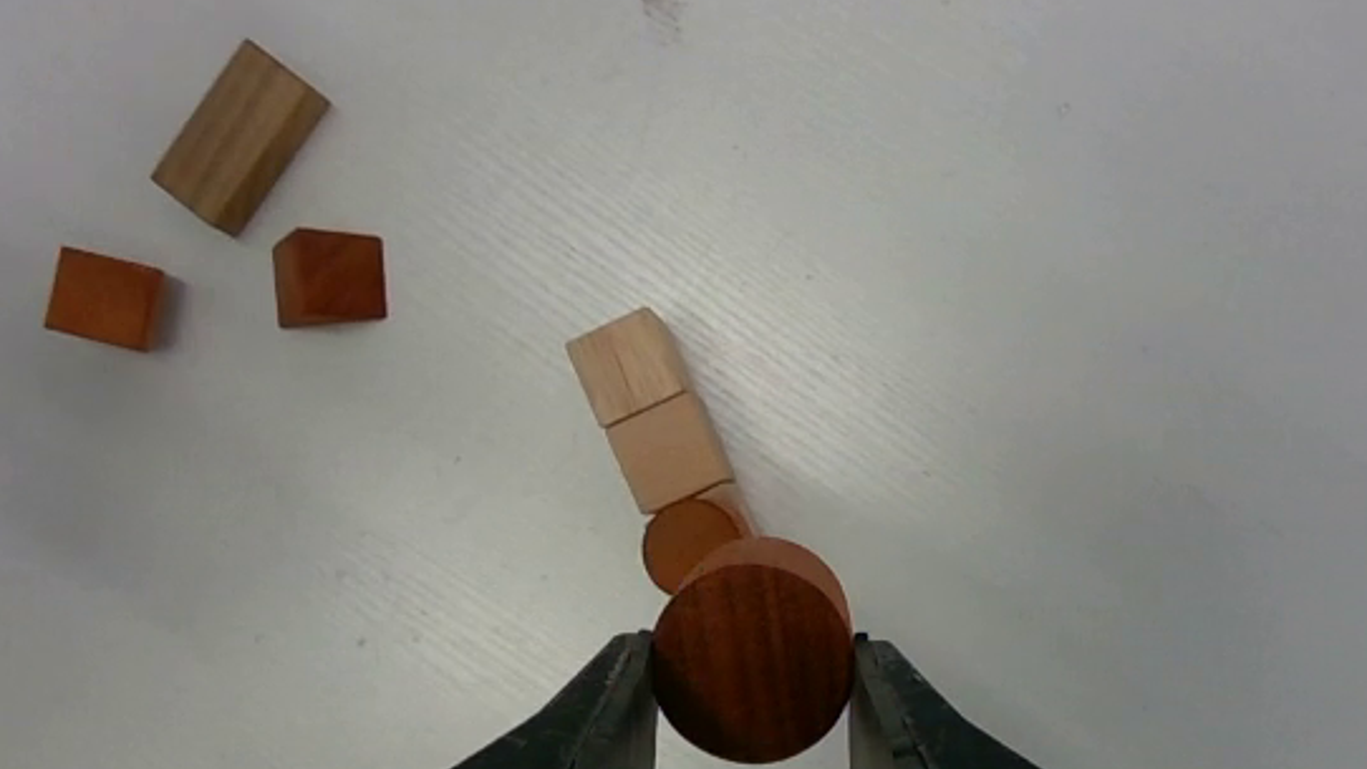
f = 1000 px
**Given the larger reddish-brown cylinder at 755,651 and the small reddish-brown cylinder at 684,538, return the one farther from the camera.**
The small reddish-brown cylinder.

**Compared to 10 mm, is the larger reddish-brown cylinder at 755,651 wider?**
Yes.

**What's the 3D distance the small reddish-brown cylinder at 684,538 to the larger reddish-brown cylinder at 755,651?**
14.2 cm.

